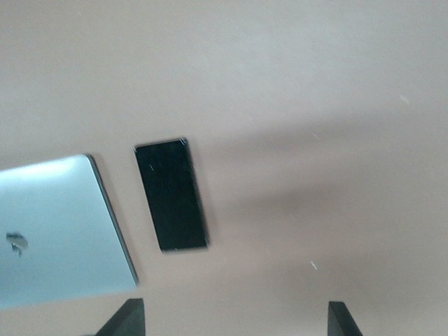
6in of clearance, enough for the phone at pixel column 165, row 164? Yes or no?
Yes.

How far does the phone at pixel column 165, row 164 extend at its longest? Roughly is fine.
It's about 6in long.

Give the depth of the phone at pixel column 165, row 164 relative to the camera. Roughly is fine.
16in from the camera.

